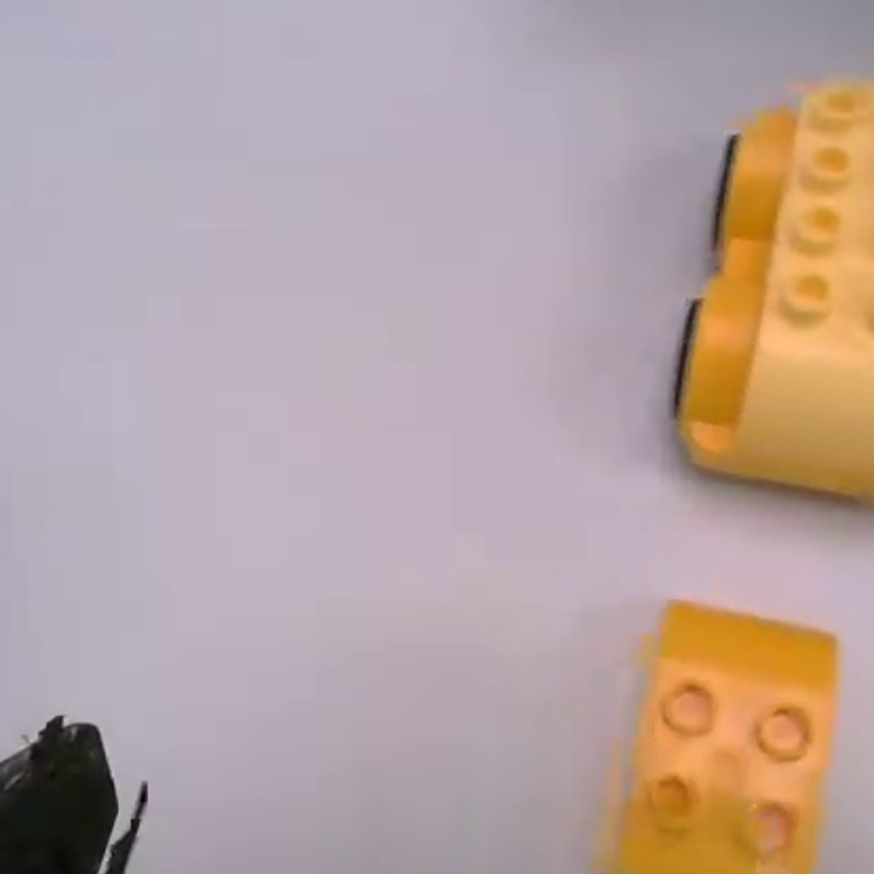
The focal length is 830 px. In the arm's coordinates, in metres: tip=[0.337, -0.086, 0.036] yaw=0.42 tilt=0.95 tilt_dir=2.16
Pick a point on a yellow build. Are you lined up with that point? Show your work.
Yellow build: at (839, 370)
Going straight down, the gripper lands at: (596, 823)
Error right in the picture ~ 0.054 m
Error up in the picture ~ 0.072 m
Picture right, in the arm's axes = (cos(yaw), sin(yaw)) = (cos(0.42), sin(0.42)) = (0.913, 0.408)
Picture up, in the arm's axes = (-sin(yaw), cos(yaw)) = (-0.408, 0.913)
Move = error right * picture right + error up * picture up = 0.054 * (0.913, 0.408) + 0.072 * (-0.408, 0.913) = (0.020, 0.088) m
Goal = tip + move = (0.337, -0.086) + (0.020, 0.088) = (0.357, 0.002) m
Length of the move = sqrt(0.020**2 + 0.088**2) = 0.090 m
Lined up (within 0.02 m)? 0.090 >= 0.02, so no
